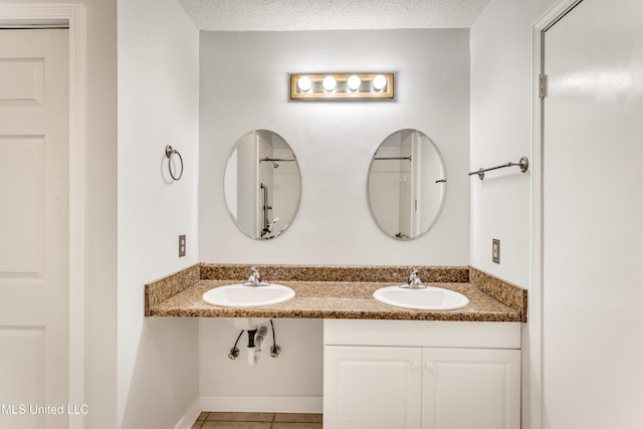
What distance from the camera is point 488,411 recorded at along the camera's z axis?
1529mm

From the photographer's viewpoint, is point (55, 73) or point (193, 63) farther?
point (193, 63)

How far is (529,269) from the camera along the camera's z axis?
146 cm

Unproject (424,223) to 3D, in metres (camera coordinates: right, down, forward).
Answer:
(0.63, 0.06, 2.13)

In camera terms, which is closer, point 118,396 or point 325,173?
point 118,396

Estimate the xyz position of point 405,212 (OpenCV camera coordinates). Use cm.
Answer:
(52, -1, 214)

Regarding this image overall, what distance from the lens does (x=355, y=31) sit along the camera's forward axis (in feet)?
6.98

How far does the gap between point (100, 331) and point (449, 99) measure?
2.14m

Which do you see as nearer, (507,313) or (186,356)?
(507,313)

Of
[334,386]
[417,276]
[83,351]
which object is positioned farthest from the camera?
[417,276]

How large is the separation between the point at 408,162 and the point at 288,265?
973 mm

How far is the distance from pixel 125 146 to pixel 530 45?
1707 millimetres

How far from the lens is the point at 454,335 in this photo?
1558mm

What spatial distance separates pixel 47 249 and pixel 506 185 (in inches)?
79.5

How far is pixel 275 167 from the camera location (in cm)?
216

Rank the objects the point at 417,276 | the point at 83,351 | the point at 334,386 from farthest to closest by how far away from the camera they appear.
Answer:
1. the point at 417,276
2. the point at 334,386
3. the point at 83,351

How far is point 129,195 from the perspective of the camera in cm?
141

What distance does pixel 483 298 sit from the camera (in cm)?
177

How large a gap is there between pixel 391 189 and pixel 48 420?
1.95 metres

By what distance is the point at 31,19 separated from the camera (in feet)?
4.41

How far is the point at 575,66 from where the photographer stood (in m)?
1.21

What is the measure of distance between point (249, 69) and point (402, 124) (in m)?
1.00

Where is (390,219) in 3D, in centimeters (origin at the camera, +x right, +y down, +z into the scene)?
(42, 3, 214)
